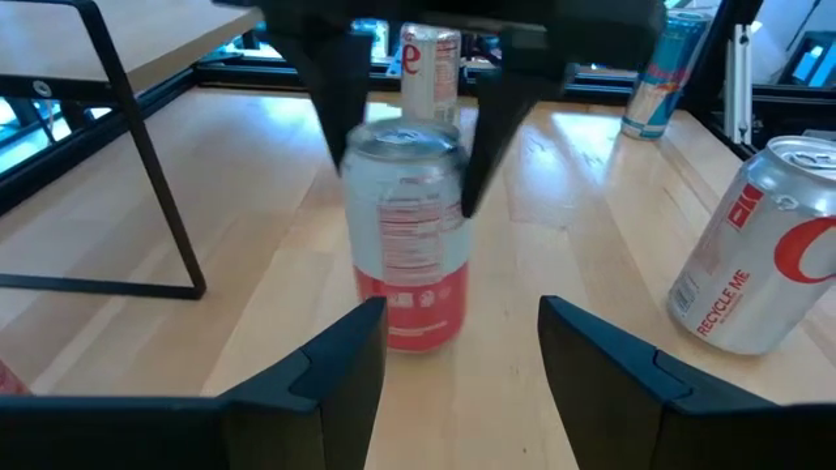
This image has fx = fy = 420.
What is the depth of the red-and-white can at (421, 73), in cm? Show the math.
Actual size ≈ 6.1 cm
Opposite edges: (402, 73), (457, 75)
Size in pixels = sqrt((457 - 402)^2 + (75 - 73)^2) = 55 px
Depth = focal length * actual size / size in pixels = 420 * 6.1 / 55 = 46.6 cm
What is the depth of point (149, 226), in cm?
34.4
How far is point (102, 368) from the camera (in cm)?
24.0
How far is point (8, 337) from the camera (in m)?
0.255
